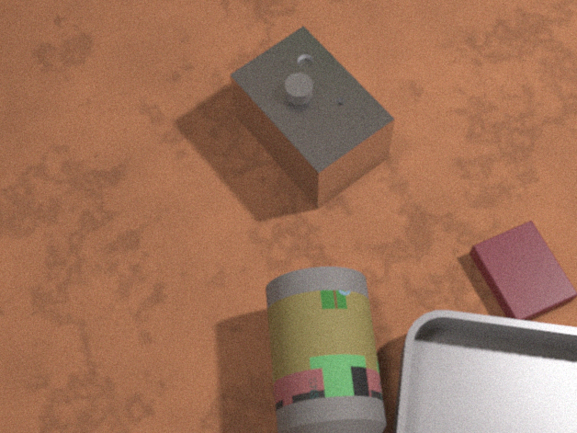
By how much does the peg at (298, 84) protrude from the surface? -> 1.0 centimeters
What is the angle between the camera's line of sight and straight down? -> 24 degrees
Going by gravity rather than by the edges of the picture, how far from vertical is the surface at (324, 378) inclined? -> 86 degrees
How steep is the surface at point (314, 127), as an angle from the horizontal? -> 0 degrees
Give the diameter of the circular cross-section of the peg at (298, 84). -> 1.9 centimeters
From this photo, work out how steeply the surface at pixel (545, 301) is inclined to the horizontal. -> 0 degrees
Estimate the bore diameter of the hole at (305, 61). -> 1.1 centimeters
